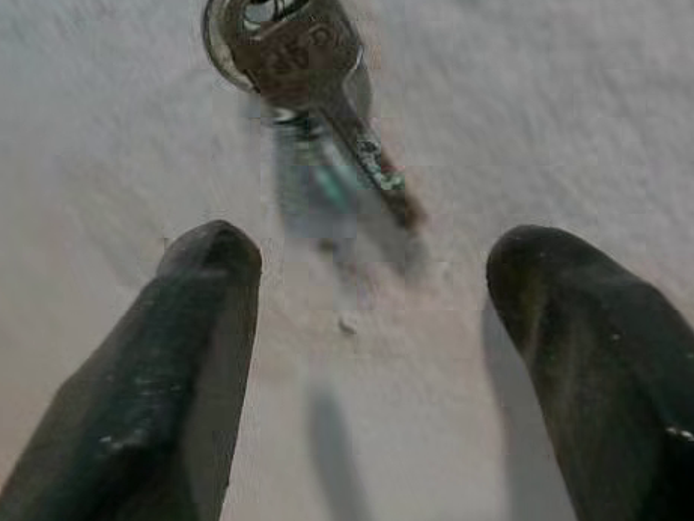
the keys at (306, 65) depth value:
102 mm.
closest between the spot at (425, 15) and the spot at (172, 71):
The spot at (425, 15).
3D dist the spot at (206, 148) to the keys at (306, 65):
46 mm.
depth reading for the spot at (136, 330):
69 mm.
